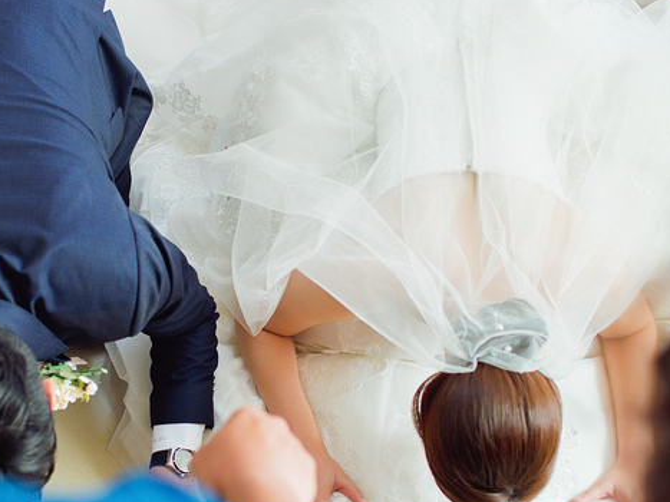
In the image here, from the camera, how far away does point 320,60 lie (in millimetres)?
1849

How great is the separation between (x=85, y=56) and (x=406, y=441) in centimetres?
82

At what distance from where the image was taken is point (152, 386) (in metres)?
1.70

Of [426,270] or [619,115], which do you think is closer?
[426,270]

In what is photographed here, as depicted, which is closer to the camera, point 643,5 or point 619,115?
point 619,115

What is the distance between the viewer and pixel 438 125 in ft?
5.53

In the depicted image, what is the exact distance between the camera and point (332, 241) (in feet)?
5.09

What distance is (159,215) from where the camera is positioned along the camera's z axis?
190 centimetres

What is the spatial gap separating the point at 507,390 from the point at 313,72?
753 mm

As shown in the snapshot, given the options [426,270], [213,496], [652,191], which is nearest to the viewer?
[213,496]

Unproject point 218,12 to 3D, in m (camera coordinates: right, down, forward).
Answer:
(-0.27, -0.55, 2.41)

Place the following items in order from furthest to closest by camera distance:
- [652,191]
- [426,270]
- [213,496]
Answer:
1. [652,191]
2. [426,270]
3. [213,496]

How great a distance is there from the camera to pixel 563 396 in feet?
5.79

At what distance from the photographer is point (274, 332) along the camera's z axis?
171 centimetres

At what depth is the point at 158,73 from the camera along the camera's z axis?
7.39 feet

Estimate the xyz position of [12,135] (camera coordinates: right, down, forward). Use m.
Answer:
(-0.45, -0.16, 1.40)

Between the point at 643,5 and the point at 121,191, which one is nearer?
the point at 121,191

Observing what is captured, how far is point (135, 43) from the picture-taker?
233 centimetres

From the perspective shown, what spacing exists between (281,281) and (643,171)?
2.22ft

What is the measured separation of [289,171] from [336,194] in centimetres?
13

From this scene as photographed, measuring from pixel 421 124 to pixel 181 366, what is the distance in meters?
0.55

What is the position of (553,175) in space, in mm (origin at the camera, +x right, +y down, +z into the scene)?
(342, -118, 1695)

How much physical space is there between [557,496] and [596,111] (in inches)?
26.5
